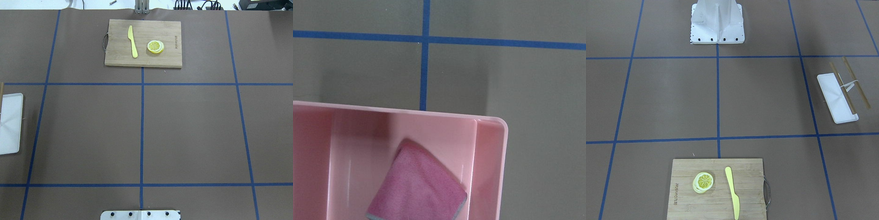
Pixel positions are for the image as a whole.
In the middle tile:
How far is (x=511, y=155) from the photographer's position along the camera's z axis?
0.346 m

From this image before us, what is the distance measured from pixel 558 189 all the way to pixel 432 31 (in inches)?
12.70

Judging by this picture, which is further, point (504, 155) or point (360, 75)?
point (360, 75)

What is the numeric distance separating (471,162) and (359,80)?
0.214 meters

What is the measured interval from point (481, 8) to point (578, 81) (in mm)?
190

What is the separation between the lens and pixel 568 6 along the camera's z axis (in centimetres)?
33.4

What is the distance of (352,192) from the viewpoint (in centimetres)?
33.6

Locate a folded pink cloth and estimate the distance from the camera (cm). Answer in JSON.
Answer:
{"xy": [415, 190], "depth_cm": 31.5}

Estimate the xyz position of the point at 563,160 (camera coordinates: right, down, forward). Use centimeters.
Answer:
(20.0, 8.1, 35.0)

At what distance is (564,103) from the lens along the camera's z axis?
34.4 centimetres

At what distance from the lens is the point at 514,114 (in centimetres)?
34.2

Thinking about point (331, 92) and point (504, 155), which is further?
point (331, 92)

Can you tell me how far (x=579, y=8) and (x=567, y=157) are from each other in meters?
0.236

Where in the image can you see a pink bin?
(397, 112)

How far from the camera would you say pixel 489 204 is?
0.270 metres

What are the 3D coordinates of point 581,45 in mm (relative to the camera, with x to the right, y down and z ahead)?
(224, -102, 339)

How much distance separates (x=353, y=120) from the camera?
1.078ft

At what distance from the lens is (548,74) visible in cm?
34.0

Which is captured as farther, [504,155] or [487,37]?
[487,37]
